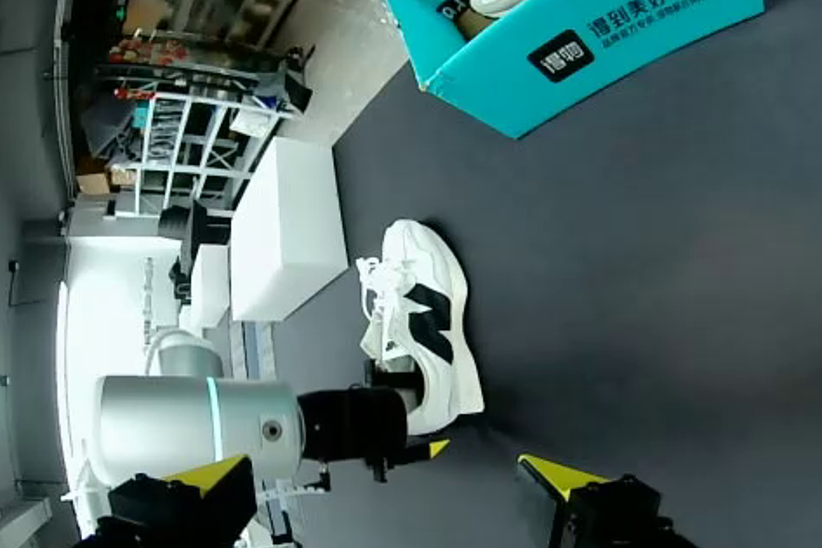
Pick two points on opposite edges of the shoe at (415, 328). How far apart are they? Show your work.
True span ≈ 28.1 cm
Opposite edges: (400, 221), (431, 433)
Span in pixels = √((431 − 400)² + (433 − 221)²) = 214 px
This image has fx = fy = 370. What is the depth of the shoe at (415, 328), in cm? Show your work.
Distance = focal length × true span ÷ span in pixels = 370 × 28.1 ÷ 214 = 48.6 cm
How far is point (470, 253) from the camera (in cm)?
45.9
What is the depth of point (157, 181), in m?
3.933
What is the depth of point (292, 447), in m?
0.291
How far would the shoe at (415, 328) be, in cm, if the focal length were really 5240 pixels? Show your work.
Distance = focal length × true span ÷ span in pixels = 5240 × 28.1 ÷ 214 = 688.1 cm
